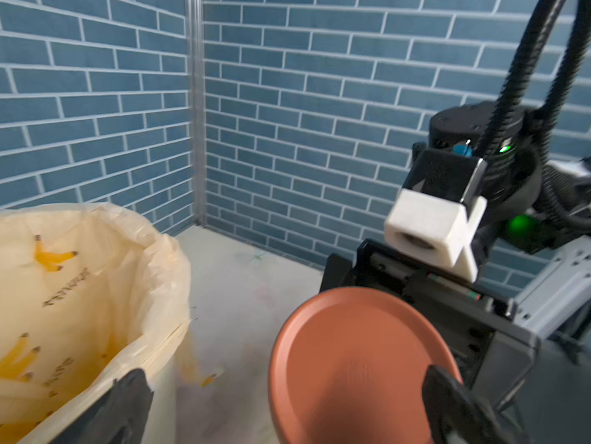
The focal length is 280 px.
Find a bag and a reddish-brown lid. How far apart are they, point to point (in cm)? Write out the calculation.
Bag: pixel (42, 297), depth ≈ 33.6 cm
Reddish-brown lid: pixel (358, 347), depth ≈ 13.0 cm
Offset in the image plane ≈ 32.8 cm
Depth offset = 33.6 − 13.0 = 20.6 cm
Total distance = √(offset in the image plane² + depth offset²) = √(32.8² + 20.6²) = 38.7 cm
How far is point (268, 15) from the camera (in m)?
0.682
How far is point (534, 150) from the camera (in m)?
0.187
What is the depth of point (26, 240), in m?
0.306
